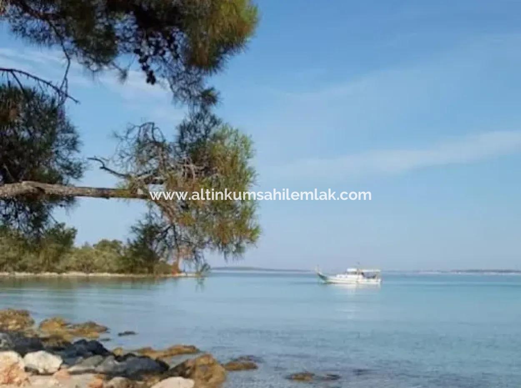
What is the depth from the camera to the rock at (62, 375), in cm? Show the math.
Opposite edges: (53, 374), (69, 374)
True size across the view ≈ 23.0 cm
Size in the image = 69 - 53 = 16 px
Focal length ≈ 690 px
Depth = focal length · true size / size in the image = 690 · 23.0 / 16 = 991.9 cm
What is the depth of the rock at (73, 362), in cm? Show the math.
Opposite edges: (63, 362), (83, 359)
True size across the view ≈ 35.7 cm
Size in the image = √((83 - 63)² + (362 - 359)²) = 20 px
Depth = focal length · true size / size in the image = 690 · 35.7 / 20 = 1231.7 cm
